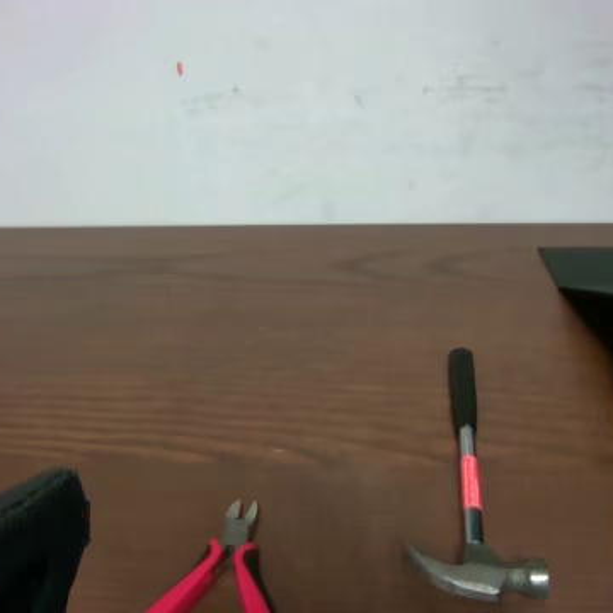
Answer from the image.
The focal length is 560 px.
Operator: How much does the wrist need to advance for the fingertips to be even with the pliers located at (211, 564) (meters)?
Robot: Around 0.106 meters.
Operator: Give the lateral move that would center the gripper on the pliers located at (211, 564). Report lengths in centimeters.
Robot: Left: 6.7 centimeters.
